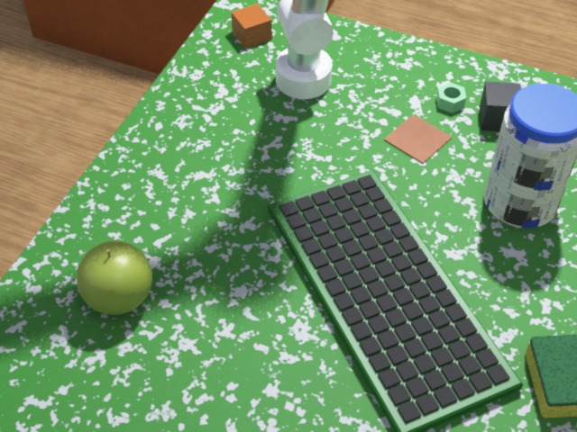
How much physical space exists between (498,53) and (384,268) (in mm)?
1483

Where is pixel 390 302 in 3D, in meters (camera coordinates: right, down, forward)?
(0.102, 0.087, 0.894)

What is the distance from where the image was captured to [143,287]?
0.875 m

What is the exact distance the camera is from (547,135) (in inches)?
34.21

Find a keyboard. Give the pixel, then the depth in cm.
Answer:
(392,304), 89.3 cm

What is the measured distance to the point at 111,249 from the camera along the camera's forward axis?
34.34 inches

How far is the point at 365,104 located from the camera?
110.3cm

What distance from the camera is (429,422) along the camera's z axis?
32.08 inches

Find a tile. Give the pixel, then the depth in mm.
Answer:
[417,139], 1063 mm

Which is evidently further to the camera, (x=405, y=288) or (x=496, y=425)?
(x=405, y=288)

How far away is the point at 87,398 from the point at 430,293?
0.349 m

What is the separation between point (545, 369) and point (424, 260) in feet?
0.549

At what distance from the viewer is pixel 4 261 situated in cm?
183.5

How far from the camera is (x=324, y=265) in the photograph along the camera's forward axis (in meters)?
0.926

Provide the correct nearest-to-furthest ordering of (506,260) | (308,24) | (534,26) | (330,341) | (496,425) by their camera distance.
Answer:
(496,425)
(330,341)
(506,260)
(308,24)
(534,26)

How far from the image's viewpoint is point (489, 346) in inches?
34.11

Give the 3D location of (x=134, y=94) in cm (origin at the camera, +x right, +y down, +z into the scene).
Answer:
(-36.9, -29.3, 215.9)

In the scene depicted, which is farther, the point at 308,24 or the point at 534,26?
the point at 534,26

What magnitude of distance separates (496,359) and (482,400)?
0.045 m
